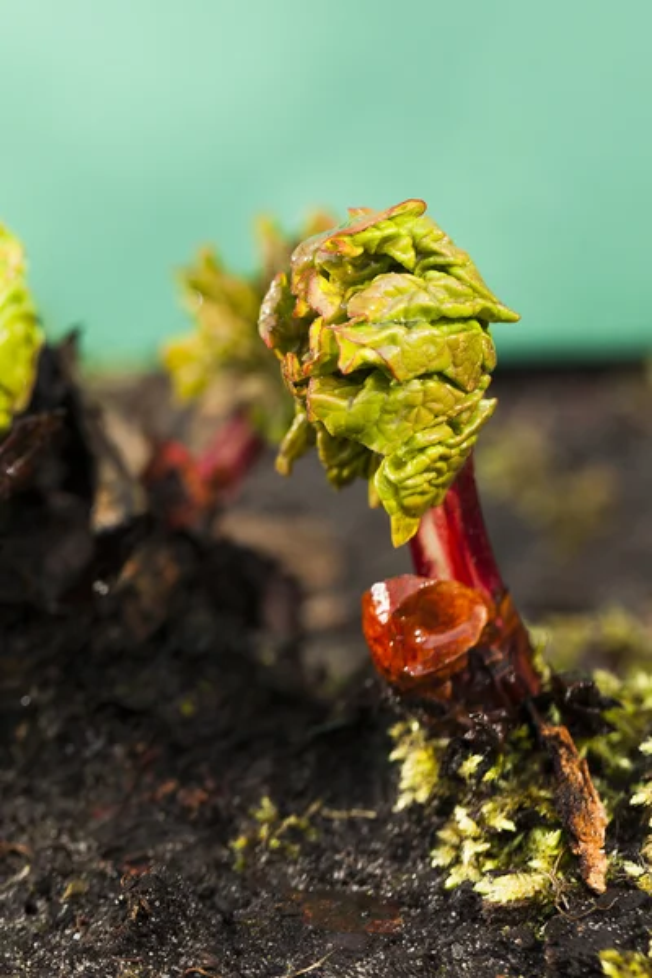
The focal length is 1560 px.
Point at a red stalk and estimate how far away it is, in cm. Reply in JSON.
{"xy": [480, 572], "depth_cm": 25.8}
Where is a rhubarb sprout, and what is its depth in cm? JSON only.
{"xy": [383, 357], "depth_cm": 23.1}
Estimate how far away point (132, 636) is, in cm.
30.4
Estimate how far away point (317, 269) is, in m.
0.239
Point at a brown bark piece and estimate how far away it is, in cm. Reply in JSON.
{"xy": [577, 804], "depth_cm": 24.7}
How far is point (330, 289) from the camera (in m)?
0.237
